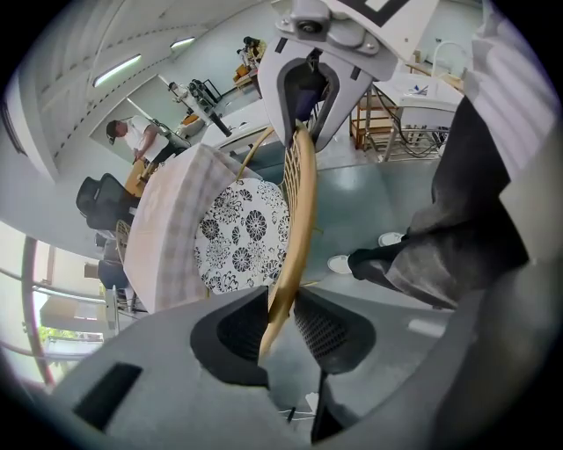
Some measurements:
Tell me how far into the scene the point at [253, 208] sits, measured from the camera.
approx. 425 millimetres
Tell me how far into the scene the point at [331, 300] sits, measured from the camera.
approx. 77 millimetres
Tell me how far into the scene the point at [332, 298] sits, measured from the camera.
approx. 80 millimetres
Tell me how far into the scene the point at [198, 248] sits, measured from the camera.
approx. 407 millimetres
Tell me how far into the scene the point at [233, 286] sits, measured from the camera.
approx. 368 millimetres
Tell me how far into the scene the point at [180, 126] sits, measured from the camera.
approx. 3236 millimetres
